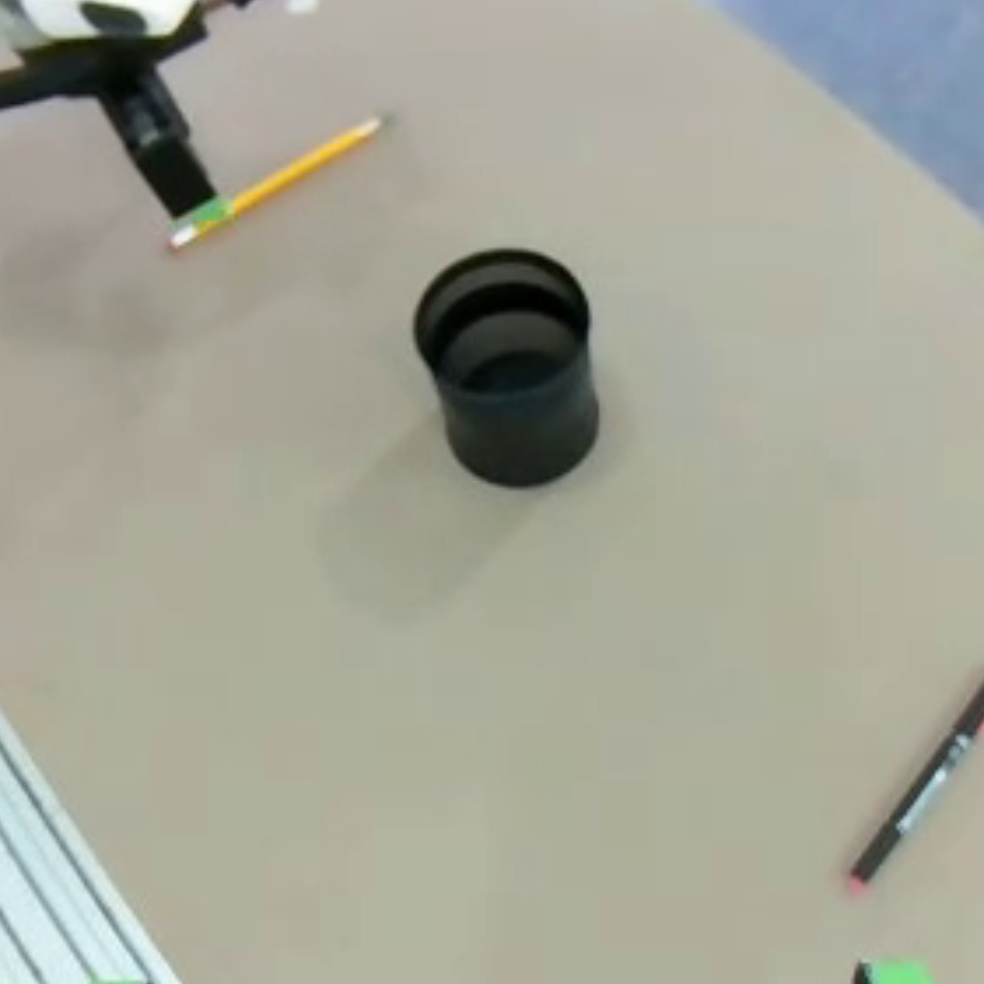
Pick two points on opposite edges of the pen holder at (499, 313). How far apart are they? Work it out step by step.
Real size ≈ 11.8 cm
Edge pixels: (496, 250), (515, 484)
Size in the image = √((515 − 496)² + (484 − 250)²) = 235 px
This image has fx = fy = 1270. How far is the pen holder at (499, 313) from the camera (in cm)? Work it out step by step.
Depth = focal length × real size / size in the image = 1270 × 11.8 / 235 = 63.8 cm
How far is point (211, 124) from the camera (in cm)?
75.9
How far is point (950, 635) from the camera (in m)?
0.604
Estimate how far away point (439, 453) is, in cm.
66.6
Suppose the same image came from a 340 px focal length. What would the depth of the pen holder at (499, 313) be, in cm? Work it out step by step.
Depth = focal length × real size / size in the image = 340 × 11.8 / 235 = 17.1 cm
